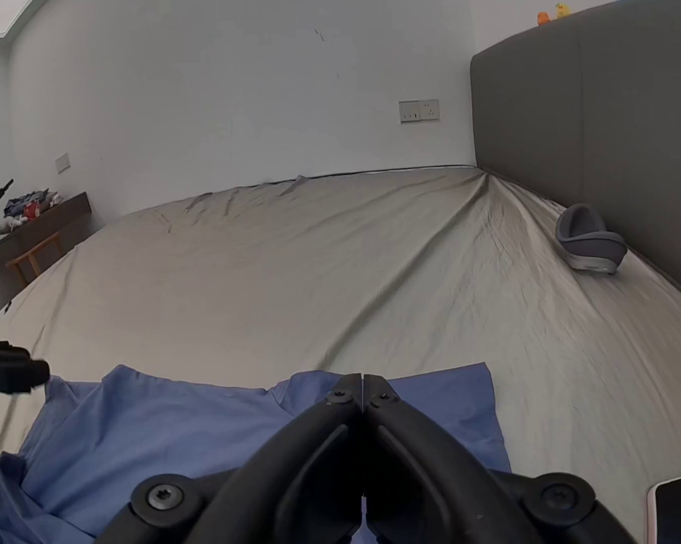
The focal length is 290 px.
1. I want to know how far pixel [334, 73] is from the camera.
around 1022 mm
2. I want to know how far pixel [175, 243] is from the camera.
around 761 mm
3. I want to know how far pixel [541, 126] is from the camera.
around 574 mm
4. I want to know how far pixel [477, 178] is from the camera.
around 909 mm
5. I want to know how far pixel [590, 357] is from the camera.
around 226 mm
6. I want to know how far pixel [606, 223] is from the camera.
around 408 mm
